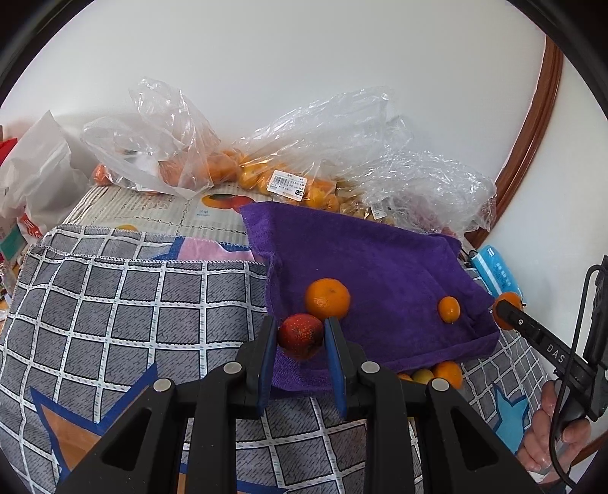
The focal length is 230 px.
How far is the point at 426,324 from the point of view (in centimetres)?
25.2

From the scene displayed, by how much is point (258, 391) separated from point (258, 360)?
1.4 cm

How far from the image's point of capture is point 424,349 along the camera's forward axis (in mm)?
225

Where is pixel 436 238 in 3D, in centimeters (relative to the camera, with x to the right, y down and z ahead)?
(24.8, -4.7, 37.0)

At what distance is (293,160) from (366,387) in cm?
33.4

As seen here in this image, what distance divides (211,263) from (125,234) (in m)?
0.110

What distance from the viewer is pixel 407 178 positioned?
1.122 ft

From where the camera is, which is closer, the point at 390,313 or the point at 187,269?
the point at 187,269

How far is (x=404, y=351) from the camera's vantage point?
0.709ft

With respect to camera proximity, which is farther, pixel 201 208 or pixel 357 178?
pixel 357 178

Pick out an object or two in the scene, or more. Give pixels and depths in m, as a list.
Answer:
- red fruit (300,335): 0.112 m

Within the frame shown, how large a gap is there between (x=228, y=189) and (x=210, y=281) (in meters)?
0.181

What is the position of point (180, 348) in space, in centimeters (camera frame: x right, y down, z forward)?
(-9.2, 6.4, 15.4)

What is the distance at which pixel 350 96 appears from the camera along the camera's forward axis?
0.270 m

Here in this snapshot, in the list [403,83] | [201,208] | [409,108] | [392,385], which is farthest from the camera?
[409,108]

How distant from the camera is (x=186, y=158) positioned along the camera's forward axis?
7.65 inches

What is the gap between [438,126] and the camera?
0.383 meters

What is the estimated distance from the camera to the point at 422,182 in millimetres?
337
